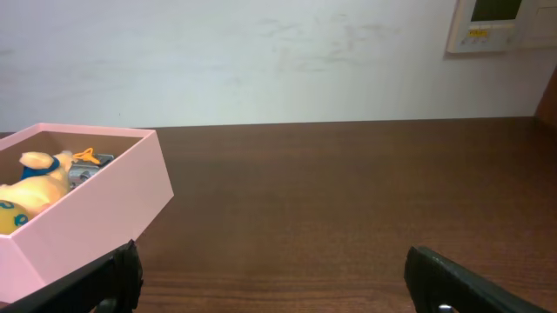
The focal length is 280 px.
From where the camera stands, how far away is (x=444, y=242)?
0.313 m

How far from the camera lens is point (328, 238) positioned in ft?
1.061

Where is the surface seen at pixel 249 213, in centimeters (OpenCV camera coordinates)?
(-3.4, 7.5, 36.6)

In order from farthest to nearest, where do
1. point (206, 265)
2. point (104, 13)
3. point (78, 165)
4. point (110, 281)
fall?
point (104, 13)
point (78, 165)
point (206, 265)
point (110, 281)

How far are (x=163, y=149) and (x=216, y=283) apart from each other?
330 millimetres

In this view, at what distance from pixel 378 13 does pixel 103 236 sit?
544 mm

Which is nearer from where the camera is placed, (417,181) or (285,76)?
(417,181)

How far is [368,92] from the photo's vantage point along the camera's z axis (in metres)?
0.582

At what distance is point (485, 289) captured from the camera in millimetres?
64

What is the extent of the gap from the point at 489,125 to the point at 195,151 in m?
0.596

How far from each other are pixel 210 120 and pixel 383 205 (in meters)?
0.406

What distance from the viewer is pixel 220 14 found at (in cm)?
51.5

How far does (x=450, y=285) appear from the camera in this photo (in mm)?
73

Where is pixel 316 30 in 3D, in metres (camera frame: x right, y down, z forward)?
(0.075, -0.233, 0.525)

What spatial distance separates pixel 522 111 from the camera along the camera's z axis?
597 millimetres

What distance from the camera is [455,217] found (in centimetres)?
34.6

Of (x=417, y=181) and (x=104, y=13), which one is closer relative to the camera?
(x=417, y=181)
